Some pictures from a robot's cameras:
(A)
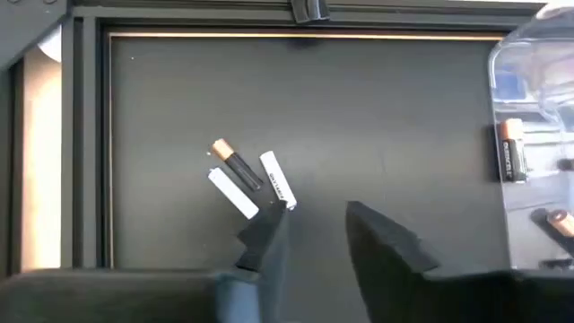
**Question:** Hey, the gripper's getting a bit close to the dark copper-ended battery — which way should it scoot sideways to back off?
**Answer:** left

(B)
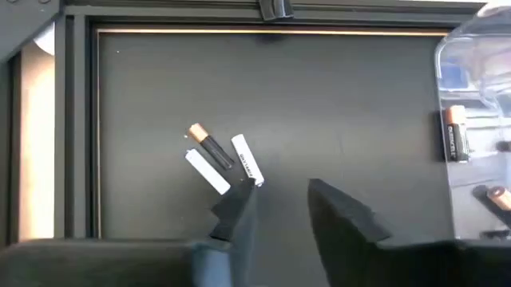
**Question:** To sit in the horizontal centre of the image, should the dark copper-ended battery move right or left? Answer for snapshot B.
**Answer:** left

